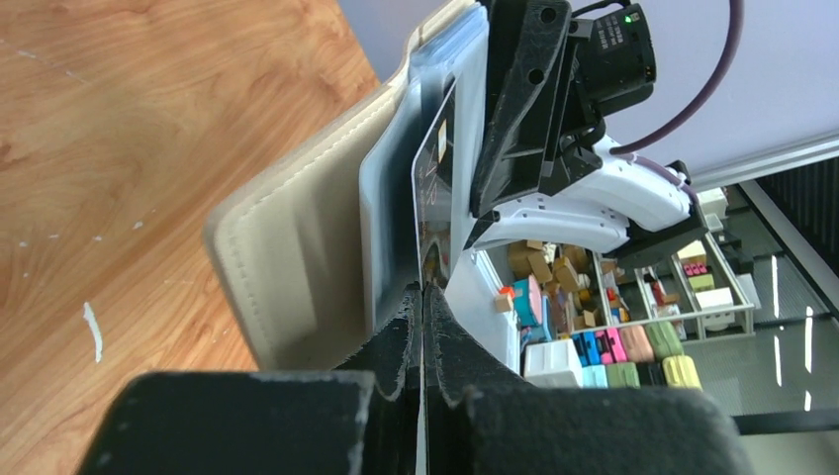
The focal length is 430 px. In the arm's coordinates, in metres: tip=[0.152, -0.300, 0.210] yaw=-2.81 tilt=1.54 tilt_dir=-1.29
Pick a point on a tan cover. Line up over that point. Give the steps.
Tan cover: at (284, 228)
Spot straight below the gripper: (104, 380)
Offset right in the picture ≈ -0.067 m (as if seen from straight overhead; perspective puts the point's pixel right of the landing spot)
Offset up in the picture ≈ -0.018 m (as if seen from straight overhead; perspective puts the point's pixel above the landing spot)
Picture right, in the arm's axes = (cos(yaw), sin(yaw)) = (cos(-2.81), sin(-2.81)) = (-0.946, -0.326)
Picture up, in the arm's axes = (-sin(yaw), cos(yaw)) = (0.326, -0.946)
Move = offset right × picture right + offset up × picture up = -0.067 × (-0.946, -0.326) + (-0.018) × (0.326, -0.946) = (0.058, 0.039) m
Target = tip + move = (0.152, -0.300) + (0.058, 0.039) = (0.210, -0.261) m
Length of the move = √(0.058² + 0.039²) = 0.070 m
Lined up before the move (within 0.02 m)? 0.070 ≥ 0.02, so no
